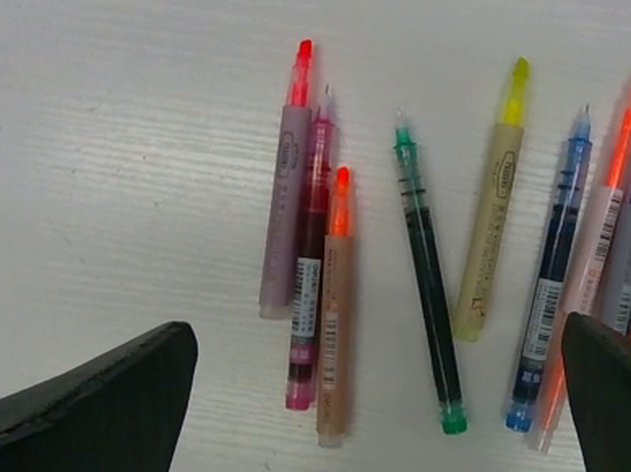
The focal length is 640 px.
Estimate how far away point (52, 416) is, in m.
0.09
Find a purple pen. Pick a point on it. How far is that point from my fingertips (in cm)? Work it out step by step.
Where the fingertips would meet: pixel (376, 334), depth ≈ 14.9 cm
Purple pen: pixel (278, 261), depth ≈ 24.2 cm
Forward = object depth - fingertip depth = 24.2 - 14.9 = 9.3 cm
Right of the fingertips ≈ -4.0 cm
Down from the fingertips ≈ -1.5 cm
Distance = √(forward² + right² + down²) = √(9.3² + (-4.0)² + (-1.5)²) = 10.2 cm
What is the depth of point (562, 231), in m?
0.23
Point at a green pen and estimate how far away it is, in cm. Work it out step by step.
Pixel: (412, 185)
Edge pixels: (400, 114), (456, 433)
Span in pixels = √((456 - 400)² + (433 - 114)²) = 324 px
Real span ≈ 12.1 cm
Depth = focal length · real span / span in pixels = 640 · 12.1 / 324 = 23.9 cm
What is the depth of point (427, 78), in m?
0.24
